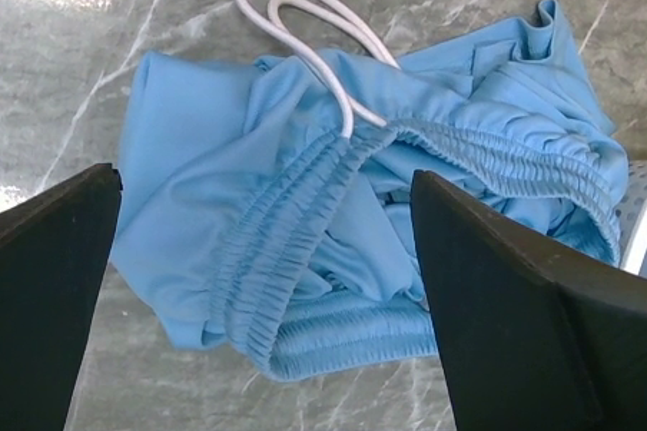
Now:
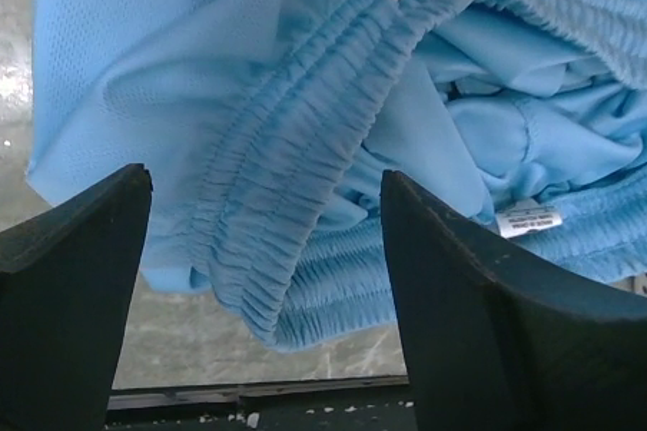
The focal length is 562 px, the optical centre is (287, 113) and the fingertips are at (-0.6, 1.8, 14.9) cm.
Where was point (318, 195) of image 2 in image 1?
[301, 259]
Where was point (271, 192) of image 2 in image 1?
[270, 259]
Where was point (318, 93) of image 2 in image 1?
[300, 196]
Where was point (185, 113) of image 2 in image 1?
[216, 207]
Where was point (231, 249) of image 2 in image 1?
[242, 299]
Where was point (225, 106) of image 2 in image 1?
[240, 203]
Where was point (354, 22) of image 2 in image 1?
[322, 151]
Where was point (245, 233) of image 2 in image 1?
[252, 287]
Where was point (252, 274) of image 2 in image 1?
[256, 315]
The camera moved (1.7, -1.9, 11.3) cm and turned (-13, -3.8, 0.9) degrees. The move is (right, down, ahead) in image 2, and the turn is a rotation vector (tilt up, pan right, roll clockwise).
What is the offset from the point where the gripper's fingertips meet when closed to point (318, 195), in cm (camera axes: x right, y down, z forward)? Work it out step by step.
Match in image 1: (301, 259)
Lens distortion: small
Corrected for the turn = (301, 259) rotated by (13, 3.8, -0.9) degrees = (339, 128)
Parallax in y = 128 - 195 = -67 px
Pixels from centre = 128 - 113 = 15 px
Depth = (focal length * move down - pixels from centre * move ahead) / parallax = (562 * (-1.9) - 15 * 11.3) / (-67) = (-1067.8 - 169.5) / (-67) = -1237.3 / (-67) = 18.5 cm
Right of the camera = (x - centre x) * depth / focal length = (318 - 287) * 18.5 / 562 = 1.0 cm
Down from the camera = (y - centre y) * depth / focal length = (195 - 113) * 18.5 / 562 = 2.7 cm
From the fingertips = (right, down, depth) - fingertips = (1.0, 2.7, 18.5) - (-0.6, 1.8, 14.9) = (1.6, 0.9, 3.6) cm
Between the fingers? no
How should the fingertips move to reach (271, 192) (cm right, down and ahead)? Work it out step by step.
Match in image 1: (270, 259)
Lens distortion: small
Corrected for the turn = (270, 259) rotated by (13, 3.8, -0.9) degrees = (309, 128)
Parallax in y = 128 - 192 = -64 px
Pixels from centre = 128 - 113 = 15 px
Depth = (focal length * move down - pixels from centre * move ahead) / parallax = (562 * (-1.9) - 15 * 11.3) / (-64) = (-1067.8 - 169.5) / (-64) = -1237.3 / (-64) = 19.3 cm
Right of the camera = (x - centre x) * depth / focal length = (271 - 287) * 19.3 / 562 = -0.5 cm
Down from the camera = (y - centre y) * depth / focal length = (192 - 113) * 19.3 / 562 = 2.7 cm
From the fingertips = (right, down, depth) - fingertips = (-0.5, 2.7, 19.3) - (-0.6, 1.8, 14.9) = (0.1, 0.9, 4.4) cm
Between the fingers? no
